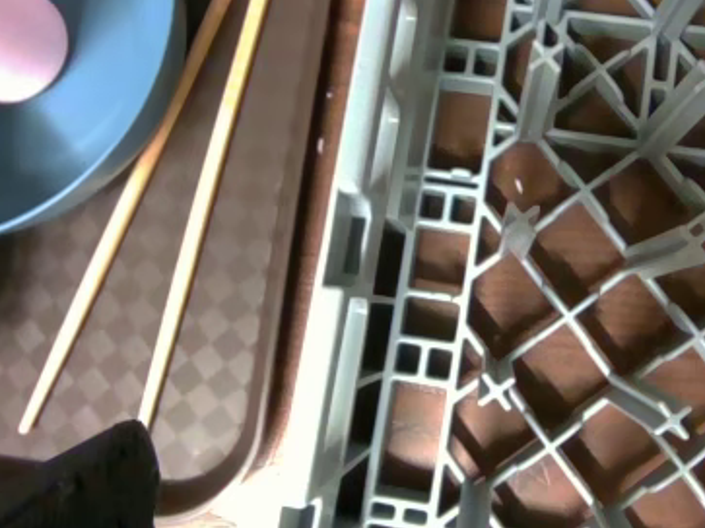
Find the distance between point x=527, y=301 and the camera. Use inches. 10.9in
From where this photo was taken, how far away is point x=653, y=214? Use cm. 26.7cm
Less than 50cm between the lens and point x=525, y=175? yes
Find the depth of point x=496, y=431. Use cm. 27.6cm
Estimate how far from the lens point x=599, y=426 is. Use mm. 266mm
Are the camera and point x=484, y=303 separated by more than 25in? no
